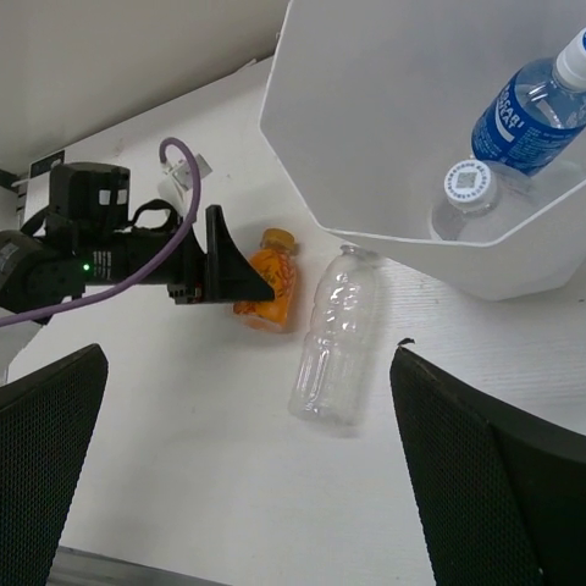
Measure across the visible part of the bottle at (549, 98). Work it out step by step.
True size ≈ 6.1 cm
Opposite edges: (521, 70), (581, 130)
Size in the image = √((581 - 521)² + (130 - 70)²) = 85 px
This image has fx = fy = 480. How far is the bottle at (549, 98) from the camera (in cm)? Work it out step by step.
Depth = focal length · true size / size in the image = 480 · 6.1 / 85 = 34.4 cm
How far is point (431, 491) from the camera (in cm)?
11.2
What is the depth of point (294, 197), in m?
0.620
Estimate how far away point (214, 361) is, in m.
0.638
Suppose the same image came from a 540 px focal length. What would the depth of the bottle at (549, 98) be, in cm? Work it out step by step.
Depth = focal length · true size / size in the image = 540 · 6.1 / 85 = 38.8 cm
